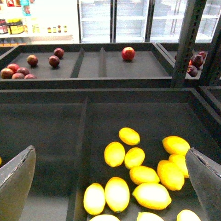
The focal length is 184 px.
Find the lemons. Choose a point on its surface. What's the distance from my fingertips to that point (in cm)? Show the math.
Where the fingertips would meet: at (109, 153), depth ~ 10.0 cm
Lemons: at (117, 194), depth ~ 47.3 cm
Ahead = object depth - fingertip depth = 47.3 - 10.0 = 37.3 cm
Right of the fingertips ~ 4.8 cm
Down from the fingertips ~ 18.8 cm
Distance = sqrt(ahead**2 + right**2 + down**2) = sqrt(37.3**2 + 4.8**2 + 18.8**2) = 42.0 cm
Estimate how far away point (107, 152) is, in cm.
60.5
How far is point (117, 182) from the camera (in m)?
0.502
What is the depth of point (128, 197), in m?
0.477
